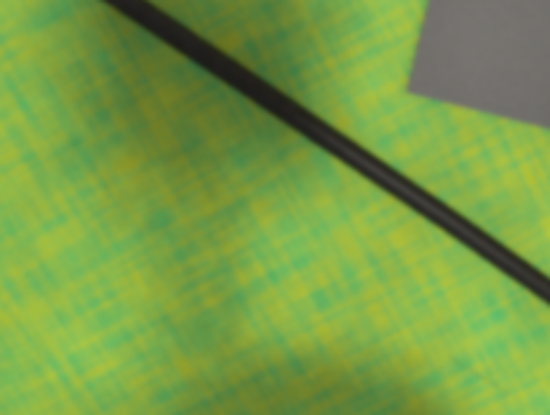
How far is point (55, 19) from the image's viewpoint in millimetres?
225

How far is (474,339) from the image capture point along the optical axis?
226 mm

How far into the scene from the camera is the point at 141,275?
0.769 feet

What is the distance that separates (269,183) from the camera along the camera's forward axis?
22.5cm

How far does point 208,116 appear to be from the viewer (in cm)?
22.4
